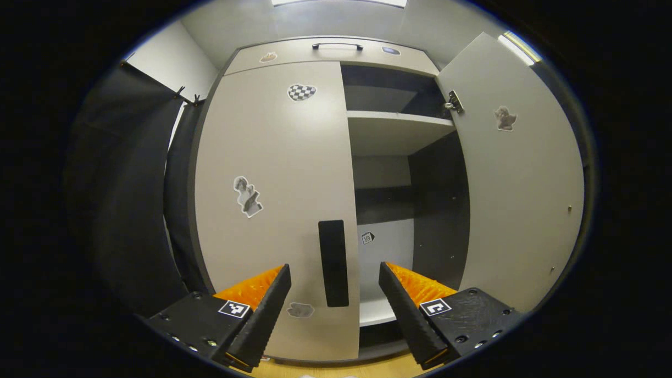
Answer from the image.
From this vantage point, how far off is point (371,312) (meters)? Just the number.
0.307
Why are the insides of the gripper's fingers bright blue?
They're orange, not blue.
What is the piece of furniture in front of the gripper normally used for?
Storing things
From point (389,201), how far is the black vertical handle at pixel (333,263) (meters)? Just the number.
0.386
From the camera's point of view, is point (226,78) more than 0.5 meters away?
no
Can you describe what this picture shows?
A wide-angle view shows a gripper with black and orange fingers in front of a pale cabinet with stickers on it, its right door open to show shelves inside.
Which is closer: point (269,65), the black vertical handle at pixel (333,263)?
black vertical handle at pixel (333,263)
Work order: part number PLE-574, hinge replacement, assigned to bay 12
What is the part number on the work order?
PLE-574
